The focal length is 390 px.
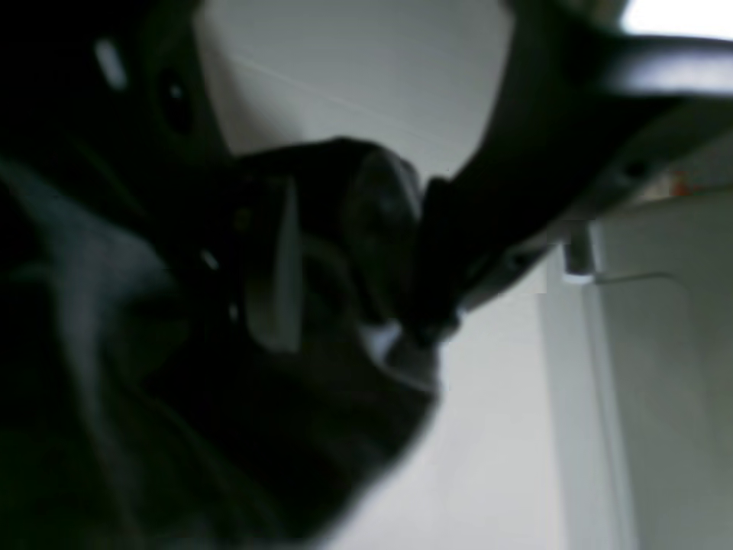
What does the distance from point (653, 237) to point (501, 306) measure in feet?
1.129

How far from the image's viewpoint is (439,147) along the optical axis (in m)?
0.381

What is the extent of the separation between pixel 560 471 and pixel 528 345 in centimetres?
14.3

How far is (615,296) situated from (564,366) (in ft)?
0.671

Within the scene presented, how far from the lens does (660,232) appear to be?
2.014 feet

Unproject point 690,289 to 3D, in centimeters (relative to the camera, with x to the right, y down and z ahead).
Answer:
(44.7, 2.0, 58.5)

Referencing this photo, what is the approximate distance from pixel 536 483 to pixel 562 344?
17.7 centimetres

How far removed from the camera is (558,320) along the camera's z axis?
1.736 feet

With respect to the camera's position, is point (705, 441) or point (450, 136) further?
point (705, 441)

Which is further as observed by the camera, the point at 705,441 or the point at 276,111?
the point at 705,441

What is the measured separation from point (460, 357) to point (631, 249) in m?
0.431

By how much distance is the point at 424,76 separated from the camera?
37.4 cm

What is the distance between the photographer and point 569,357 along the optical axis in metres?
0.534

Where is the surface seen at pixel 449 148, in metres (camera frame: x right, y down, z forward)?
(0.083, -0.126, 0.394)

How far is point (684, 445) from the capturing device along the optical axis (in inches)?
22.81

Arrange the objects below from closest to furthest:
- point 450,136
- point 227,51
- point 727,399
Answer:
point 227,51, point 450,136, point 727,399

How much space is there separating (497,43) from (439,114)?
0.589 feet

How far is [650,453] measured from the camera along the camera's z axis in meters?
0.606

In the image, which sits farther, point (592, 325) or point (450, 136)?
point (592, 325)

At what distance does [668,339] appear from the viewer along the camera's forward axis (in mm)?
601

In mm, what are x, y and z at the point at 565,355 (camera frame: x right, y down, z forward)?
(255, 104, 527)

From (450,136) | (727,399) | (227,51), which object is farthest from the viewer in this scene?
(727,399)

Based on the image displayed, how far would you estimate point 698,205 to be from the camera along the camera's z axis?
583 mm
